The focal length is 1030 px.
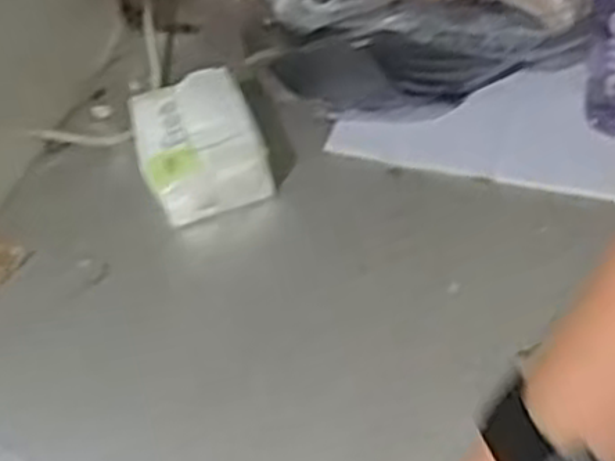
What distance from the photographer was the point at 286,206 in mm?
878

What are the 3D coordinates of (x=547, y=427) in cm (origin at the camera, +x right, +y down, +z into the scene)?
(9.8, 8.0, 41.7)

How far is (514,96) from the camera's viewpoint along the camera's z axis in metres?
0.919

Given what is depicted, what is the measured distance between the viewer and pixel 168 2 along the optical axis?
3.620 feet

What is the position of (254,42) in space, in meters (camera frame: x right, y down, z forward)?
(-0.048, -0.170, 0.934)

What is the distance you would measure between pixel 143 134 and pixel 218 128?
0.209 feet

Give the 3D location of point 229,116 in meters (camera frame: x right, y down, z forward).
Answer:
(-0.064, -0.093, 0.845)

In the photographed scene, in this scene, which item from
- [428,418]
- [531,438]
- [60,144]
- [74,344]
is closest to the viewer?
[531,438]

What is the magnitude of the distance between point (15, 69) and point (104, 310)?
20.2cm

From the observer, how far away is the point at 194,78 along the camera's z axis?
0.873 meters

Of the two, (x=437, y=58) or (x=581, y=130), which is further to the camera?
(x=581, y=130)

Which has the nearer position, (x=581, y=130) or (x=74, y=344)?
(x=74, y=344)

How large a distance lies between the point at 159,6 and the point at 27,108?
0.280 meters

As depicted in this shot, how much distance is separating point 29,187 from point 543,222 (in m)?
0.424

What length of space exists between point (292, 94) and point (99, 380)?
0.306 meters

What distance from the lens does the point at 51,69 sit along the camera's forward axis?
2.848 feet

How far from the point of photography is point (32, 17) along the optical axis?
31.26 inches

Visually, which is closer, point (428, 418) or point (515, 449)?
point (515, 449)

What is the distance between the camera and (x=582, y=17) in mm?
821

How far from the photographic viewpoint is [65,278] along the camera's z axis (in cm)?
83.5

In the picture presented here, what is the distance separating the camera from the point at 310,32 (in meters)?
0.830

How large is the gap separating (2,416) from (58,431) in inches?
1.81

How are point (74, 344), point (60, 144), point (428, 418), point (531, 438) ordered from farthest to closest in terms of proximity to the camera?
point (60, 144) > point (74, 344) > point (428, 418) > point (531, 438)
